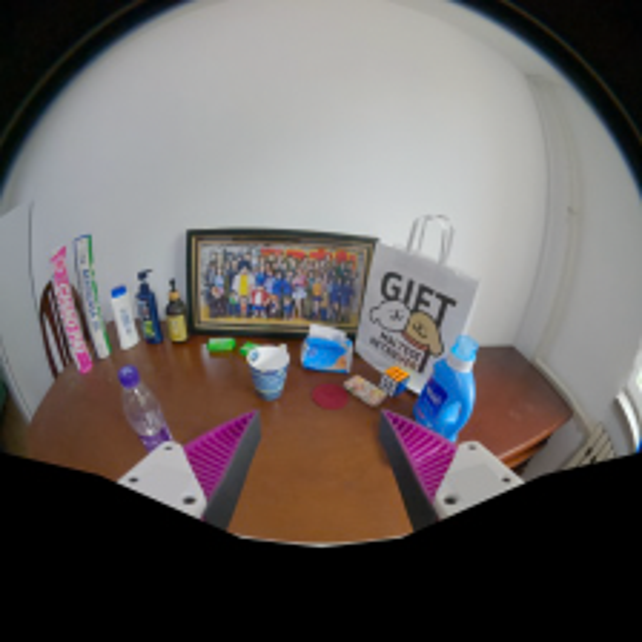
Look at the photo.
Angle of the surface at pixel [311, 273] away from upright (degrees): 12
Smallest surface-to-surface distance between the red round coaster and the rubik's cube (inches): 3.6
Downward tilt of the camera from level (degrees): 27
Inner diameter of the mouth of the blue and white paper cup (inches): 3.3
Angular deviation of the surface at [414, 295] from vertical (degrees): 0
